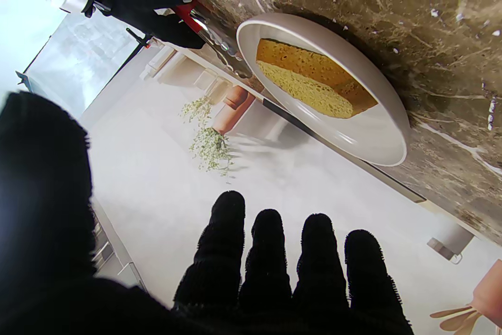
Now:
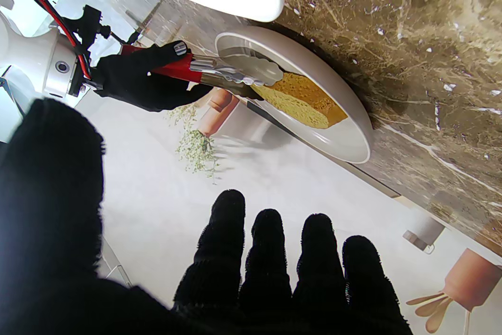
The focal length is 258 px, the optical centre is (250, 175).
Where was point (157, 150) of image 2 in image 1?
[170, 147]
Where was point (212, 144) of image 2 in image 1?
[226, 142]
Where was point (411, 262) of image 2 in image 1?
[435, 272]
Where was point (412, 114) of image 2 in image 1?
[458, 111]
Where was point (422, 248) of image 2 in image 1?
[448, 258]
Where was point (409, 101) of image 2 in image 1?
[458, 96]
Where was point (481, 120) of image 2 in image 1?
out of view
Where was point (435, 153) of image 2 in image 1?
[480, 156]
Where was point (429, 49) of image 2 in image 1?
[496, 32]
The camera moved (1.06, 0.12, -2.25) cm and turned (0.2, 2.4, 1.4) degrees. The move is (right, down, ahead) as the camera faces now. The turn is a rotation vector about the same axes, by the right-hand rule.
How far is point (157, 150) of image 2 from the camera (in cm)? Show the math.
In image 1: (170, 147)
Lens distortion: small
With the camera's turn undone = (170, 147) rotated by (-0.2, -2.4, -1.4) degrees = (157, 150)
Shift in x = 157 - 157 = 0 px, too small to triangulate
Estimated depth ≈ 89.9 cm
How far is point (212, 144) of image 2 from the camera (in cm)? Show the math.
In image 1: (226, 142)
Lens distortion: small
With the camera's turn undone = (226, 142) rotated by (-0.2, -2.4, -1.4) degrees = (214, 143)
Shift in x = 214 - 212 = 2 px, too small to triangulate
Estimated depth ≈ 82.8 cm
